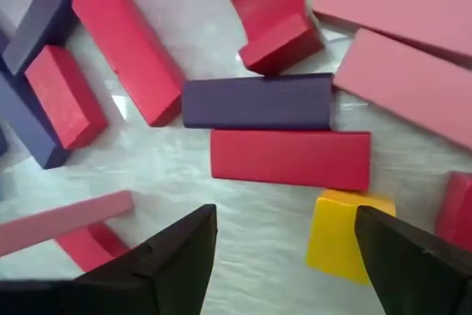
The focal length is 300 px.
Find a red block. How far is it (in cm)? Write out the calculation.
Position in the image: (308, 159)
Edge pixels: (211, 157), (369, 161)
Span in the image = sqrt((369 - 211)^2 + (161 - 157)^2) = 158 px
Actual span: about 7.5 cm
Depth = focal length * actual span / span in the image = 300 * 7.5 / 158 = 14.2 cm
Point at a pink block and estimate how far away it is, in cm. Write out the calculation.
Position in the image: (471, 109)
Edge pixels: (433, 131), (460, 68)
Span in the image = sqrt((460 - 433)^2 + (131 - 68)^2) = 69 px
Actual span: about 2.4 cm
Depth = focal length * actual span / span in the image = 300 * 2.4 / 69 = 10.4 cm
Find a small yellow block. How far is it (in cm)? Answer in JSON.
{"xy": [334, 258], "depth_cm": 11.6}
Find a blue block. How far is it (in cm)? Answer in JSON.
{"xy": [13, 97], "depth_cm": 21.1}
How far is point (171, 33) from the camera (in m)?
0.170
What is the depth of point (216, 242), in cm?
17.7
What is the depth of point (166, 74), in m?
0.157
